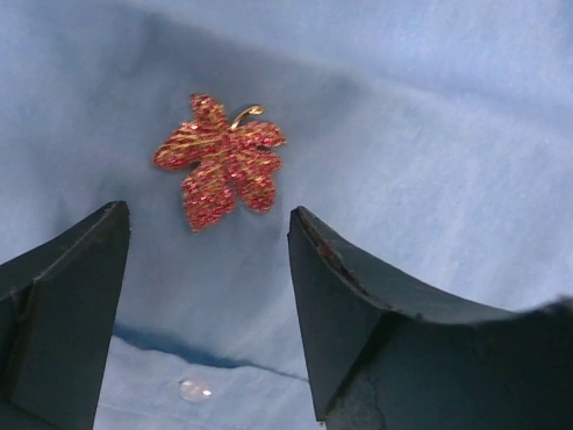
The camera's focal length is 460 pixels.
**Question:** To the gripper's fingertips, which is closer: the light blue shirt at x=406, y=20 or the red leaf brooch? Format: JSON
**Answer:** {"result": "red leaf brooch"}

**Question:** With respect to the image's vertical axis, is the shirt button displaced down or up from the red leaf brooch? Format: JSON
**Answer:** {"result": "down"}

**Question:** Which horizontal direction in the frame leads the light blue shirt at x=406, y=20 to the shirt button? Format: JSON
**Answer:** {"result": "left"}

